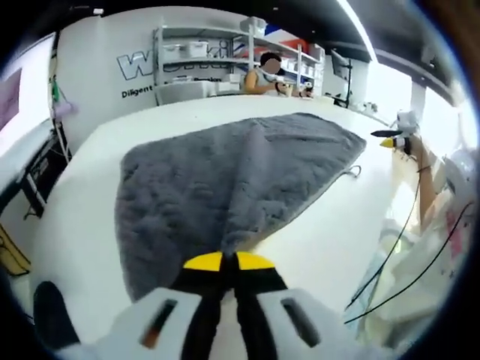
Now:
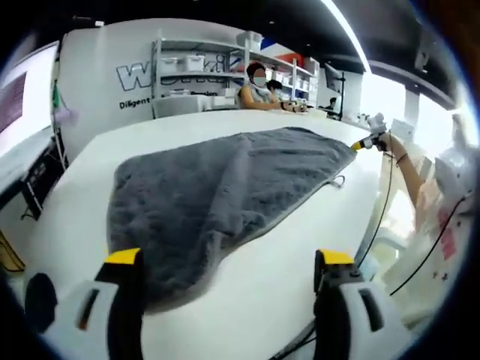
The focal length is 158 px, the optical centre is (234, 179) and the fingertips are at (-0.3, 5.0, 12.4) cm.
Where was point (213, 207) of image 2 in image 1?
[233, 198]
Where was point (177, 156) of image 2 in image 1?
[188, 142]
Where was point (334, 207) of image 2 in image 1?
[352, 198]
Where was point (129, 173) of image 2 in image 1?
[137, 162]
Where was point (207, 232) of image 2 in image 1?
[229, 227]
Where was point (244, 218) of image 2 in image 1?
[266, 211]
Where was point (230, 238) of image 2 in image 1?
[254, 233]
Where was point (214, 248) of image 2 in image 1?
[238, 244]
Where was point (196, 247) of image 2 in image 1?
[218, 245]
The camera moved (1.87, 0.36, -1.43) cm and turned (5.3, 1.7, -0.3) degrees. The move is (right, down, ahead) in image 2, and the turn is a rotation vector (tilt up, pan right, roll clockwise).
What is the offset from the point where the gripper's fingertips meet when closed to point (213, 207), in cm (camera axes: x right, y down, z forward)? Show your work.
Same point in image 1: (233, 198)
Lens distortion: small
Without the rotation = (233, 198) rotated by (-5.3, -1.7, 0.3) degrees = (228, 213)
Shift in x = 228 - 213 = 15 px
Pixels from centre = 228 - 234 = -6 px
Depth = (focal length * move right - pixels from centre * move ahead) / shift = (158 * 1.87 - (-6) * (-1.43)) / 15 = (295.46 - 8.58) / 15 = 286.88 / 15 = 19.1 cm
Right of the camera = (x - centre x) * depth / focal length = (213 - 234) * 19.1 / 158 = -2.5 cm
Down from the camera = (y - centre y) * depth / focal length = (207 - 179) * 19.1 / 158 = 3.4 cm
Offset = (right, down, depth) - fingertips = (-2.5, 3.4, 19.1) - (-0.3, 5.0, 12.4) = (-2.2, -1.6, 6.7) cm
If I closed now, would that point be between the fingertips? no
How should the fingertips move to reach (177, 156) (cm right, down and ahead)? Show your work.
Same point in image 1: (188, 142)
Lens distortion: small
Without the rotation = (188, 142) rotated by (-5.3, -1.7, 0.3) degrees = (184, 157)
Shift in x = 184 - 177 = 7 px, too small to triangulate
Estimated depth ~ 30.4 cm
Right of the camera ~ -11.6 cm
Down from the camera ~ -4.7 cm
Offset = (right, down, depth) - fingertips = (-11.6, -4.7, 30.4) - (-0.3, 5.0, 12.4) = (-11.3, -9.7, 18.0) cm
If I closed now, would that point be between the fingertips? no
